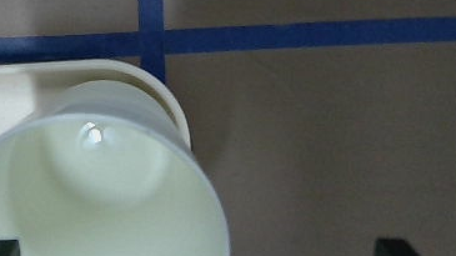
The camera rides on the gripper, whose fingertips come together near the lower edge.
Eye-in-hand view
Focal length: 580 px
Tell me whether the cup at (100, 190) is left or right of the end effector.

Pretty sure it's left.

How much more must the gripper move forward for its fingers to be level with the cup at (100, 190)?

Still 7.8 cm.

